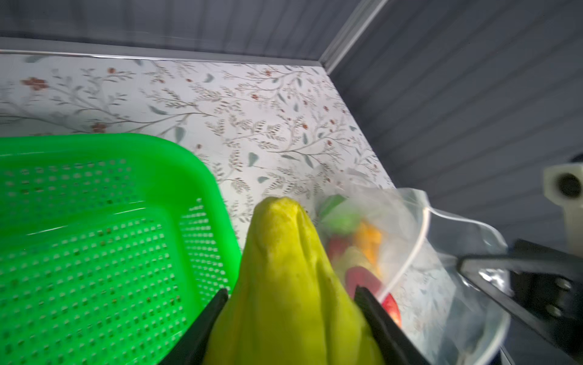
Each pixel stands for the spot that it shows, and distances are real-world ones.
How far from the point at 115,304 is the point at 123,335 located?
0.029 metres

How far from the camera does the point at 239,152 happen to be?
0.357m

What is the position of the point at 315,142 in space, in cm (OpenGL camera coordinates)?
(5.6, 8.7, -47.6)

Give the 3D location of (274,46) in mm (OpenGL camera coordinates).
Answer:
(-43, 324, -523)

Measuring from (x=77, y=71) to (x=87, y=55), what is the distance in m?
0.034

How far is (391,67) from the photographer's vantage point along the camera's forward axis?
1.861ft

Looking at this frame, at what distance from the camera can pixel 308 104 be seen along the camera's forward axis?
0.519m

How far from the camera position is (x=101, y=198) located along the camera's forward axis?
0.210 m

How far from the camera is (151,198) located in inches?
9.50

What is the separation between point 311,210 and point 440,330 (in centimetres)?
39.5

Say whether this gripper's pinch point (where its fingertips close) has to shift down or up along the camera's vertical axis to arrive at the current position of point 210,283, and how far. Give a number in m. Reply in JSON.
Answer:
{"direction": "down", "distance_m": 0.050}

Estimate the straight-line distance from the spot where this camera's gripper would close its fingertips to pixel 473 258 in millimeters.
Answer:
179

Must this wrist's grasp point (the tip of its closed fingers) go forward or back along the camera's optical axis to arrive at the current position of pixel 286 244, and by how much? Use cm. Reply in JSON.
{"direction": "back", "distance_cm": 2.2}

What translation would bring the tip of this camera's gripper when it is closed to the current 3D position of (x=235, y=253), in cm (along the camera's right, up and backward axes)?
(-5.2, -1.1, -9.8)

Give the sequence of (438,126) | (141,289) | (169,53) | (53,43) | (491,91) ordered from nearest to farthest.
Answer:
(141,289), (53,43), (169,53), (491,91), (438,126)

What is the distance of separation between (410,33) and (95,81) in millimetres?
655

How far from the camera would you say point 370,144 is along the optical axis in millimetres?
674

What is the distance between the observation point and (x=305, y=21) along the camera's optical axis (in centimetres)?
50.4

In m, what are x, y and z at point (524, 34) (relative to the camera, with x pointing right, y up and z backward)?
(0.449, 0.266, -0.393)

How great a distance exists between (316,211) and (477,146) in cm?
42.7

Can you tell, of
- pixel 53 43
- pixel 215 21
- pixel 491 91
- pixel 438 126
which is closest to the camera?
pixel 53 43

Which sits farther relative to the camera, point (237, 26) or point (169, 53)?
point (237, 26)

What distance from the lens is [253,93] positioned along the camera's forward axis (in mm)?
431

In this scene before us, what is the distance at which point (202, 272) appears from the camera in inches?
8.91

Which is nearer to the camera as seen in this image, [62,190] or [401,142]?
[62,190]

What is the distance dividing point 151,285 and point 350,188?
0.399m

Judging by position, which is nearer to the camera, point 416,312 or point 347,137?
point 416,312
